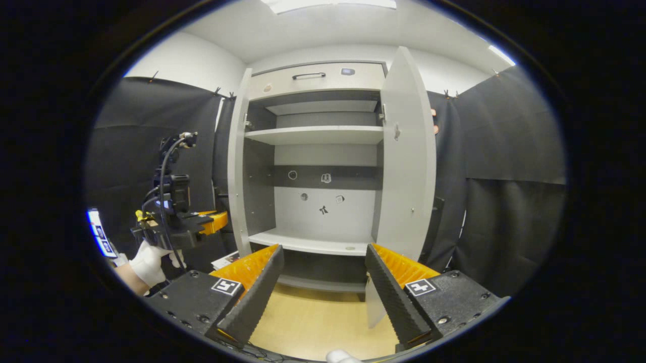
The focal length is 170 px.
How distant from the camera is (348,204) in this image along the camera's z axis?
31.39 inches

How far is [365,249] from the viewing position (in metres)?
0.529

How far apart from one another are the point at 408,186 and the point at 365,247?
0.417 meters

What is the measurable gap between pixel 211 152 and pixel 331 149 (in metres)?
0.844

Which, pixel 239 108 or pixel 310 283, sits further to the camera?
pixel 310 283

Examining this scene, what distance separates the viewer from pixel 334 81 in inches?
16.69

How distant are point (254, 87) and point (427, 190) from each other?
0.654m

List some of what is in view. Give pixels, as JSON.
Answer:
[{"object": "white ceiling", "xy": [323, 27]}, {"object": "pale wood-tone floor", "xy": [313, 322]}]

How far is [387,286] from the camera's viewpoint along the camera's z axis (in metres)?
0.082

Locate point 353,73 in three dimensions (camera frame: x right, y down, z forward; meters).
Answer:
(0.096, -0.425, 0.411)

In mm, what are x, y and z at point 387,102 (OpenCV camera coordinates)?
(164, -244, 345)

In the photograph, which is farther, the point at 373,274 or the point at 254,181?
the point at 254,181

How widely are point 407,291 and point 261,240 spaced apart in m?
0.589

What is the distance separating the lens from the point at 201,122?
32.00 inches

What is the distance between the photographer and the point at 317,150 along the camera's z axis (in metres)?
0.782

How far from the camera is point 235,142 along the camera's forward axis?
1.482ft

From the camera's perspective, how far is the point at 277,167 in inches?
32.06

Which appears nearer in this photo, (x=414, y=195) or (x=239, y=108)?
(x=414, y=195)
